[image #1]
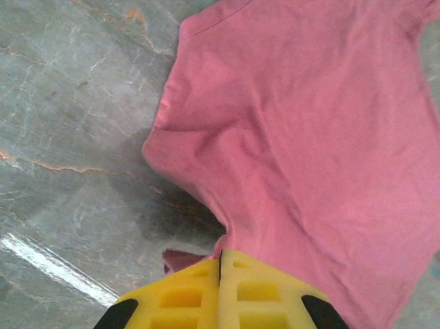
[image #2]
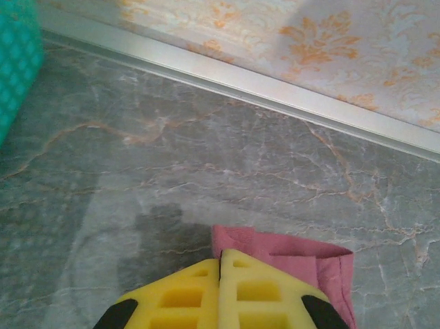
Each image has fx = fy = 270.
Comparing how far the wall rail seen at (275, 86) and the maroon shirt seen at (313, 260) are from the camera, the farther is the wall rail.
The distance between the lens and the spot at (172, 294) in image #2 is 6.9 centimetres.
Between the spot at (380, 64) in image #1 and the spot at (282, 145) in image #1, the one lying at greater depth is the spot at (380, 64) in image #1.
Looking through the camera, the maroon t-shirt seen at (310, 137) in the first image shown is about 33.4 centimetres away.
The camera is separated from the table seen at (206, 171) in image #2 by 19.5 centimetres.
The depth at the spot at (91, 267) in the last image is 16.7 centimetres.
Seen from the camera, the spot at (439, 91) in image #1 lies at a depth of 46.9 centimetres.
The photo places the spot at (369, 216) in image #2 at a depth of 21.5 centimetres.
